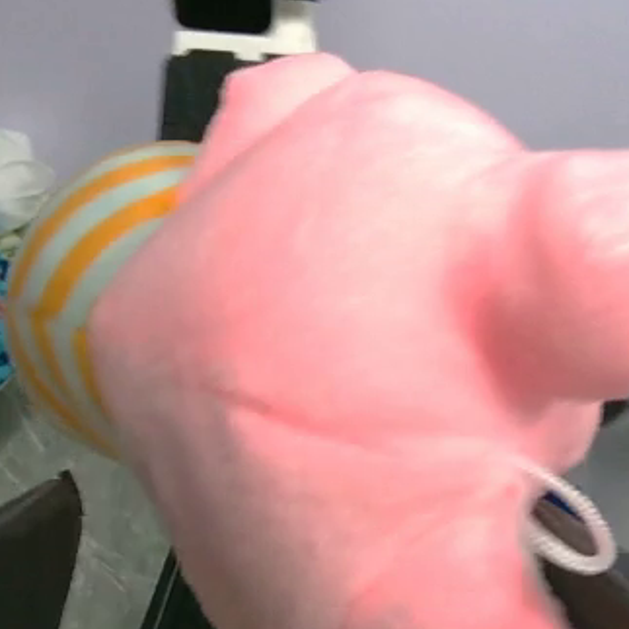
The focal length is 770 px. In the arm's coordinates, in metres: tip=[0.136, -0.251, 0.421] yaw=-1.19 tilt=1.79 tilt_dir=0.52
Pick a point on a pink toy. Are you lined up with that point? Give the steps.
Pink toy: pixel (372, 332)
Where the gripper would land if lowered vertically: (286, 500)
Offset right in the picture ≈ -0.010 m, after correcting for the viewing angle (in raw pixels, the point is right of the landing spot)
Offset up in the picture ≈ -0.009 m, after correcting for the viewing angle (in raw pixels, the point is above the landing spot)
Picture right, in the arm's axes = (cos(yaw), sin(yaw)) = (cos(-1.19), sin(-1.19)) = (0.372, -0.928)
Picture up, in the arm's axes = (-sin(yaw), cos(yaw)) = (0.928, 0.372)
Move = offset right * picture right + offset up * picture up = -0.010 * (0.372, -0.928) + (-0.009) * (0.928, 0.372) = (-0.012, 0.006) m
Target = tip + move = (0.136, -0.251) + (-0.012, 0.006) = (0.124, -0.245) m
Length of the move = sqrt((-0.012)^2 + 0.006^2) = 0.013 m
Lined up (within 0.02 m)? 0.013 < 0.02, so yes
